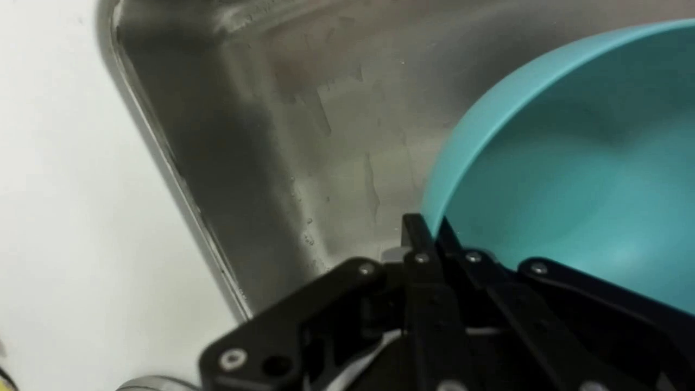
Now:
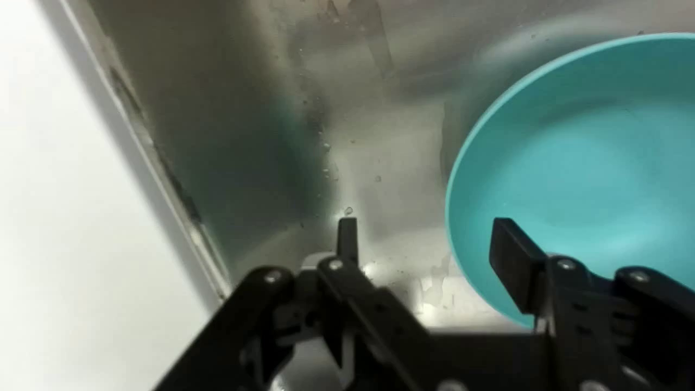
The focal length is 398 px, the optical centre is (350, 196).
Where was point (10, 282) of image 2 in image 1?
[80, 274]
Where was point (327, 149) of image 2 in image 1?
[292, 180]
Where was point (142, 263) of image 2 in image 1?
[170, 257]
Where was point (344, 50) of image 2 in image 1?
[298, 117]
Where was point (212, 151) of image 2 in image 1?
[213, 185]
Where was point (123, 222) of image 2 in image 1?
[159, 231]
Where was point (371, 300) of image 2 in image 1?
on the gripper
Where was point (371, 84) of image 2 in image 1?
[317, 138]
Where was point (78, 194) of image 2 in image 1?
[131, 214]
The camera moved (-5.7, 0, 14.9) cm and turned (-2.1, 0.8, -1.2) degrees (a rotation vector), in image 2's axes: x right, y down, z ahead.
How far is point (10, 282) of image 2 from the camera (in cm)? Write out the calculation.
Same point in image 1: (80, 274)
Lens distortion: small
Without the rotation = (80, 274) rotated by (2.1, -0.8, 1.2) degrees = (72, 254)
Shift in x = 72 - 10 = 62 px
Pixels from centre = 72 - 350 = -278 px
Depth = (focal length * move right - pixels from centre * move ahead) / shift = (398 * (-5.7) - (-278) * 14.9) / 62 = (-2268.6 - (-4142.2)) / 62 = 1873.6 / 62 = 30.2 cm
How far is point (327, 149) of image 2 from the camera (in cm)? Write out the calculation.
Same point in image 1: (292, 180)
Lens distortion: small
Without the rotation = (292, 180) rotated by (2.1, -0.8, 1.2) degrees = (287, 164)
Shift in x = 287 - 327 = -40 px
Pixels from centre = 287 - 350 = -63 px
Depth = (focal length * move right - pixels from centre * move ahead) / shift = (398 * (-5.7) - (-63) * 14.9) / (-40) = (-2268.6 - (-938.7)) / (-40) = -1329.9 / (-40) = 33.2 cm
